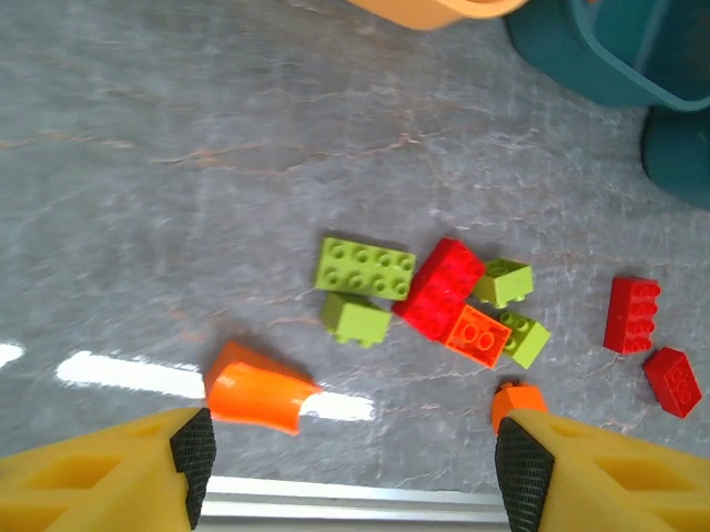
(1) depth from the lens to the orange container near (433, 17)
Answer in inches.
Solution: The depth is 9.1in.
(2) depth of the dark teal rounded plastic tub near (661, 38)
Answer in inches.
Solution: The depth is 13.0in.
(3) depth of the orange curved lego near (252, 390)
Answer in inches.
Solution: The depth is 9.6in.
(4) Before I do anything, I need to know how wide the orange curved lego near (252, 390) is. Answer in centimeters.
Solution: Something like 3.8cm.
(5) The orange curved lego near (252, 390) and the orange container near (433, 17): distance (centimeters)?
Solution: Close to 22.6cm.
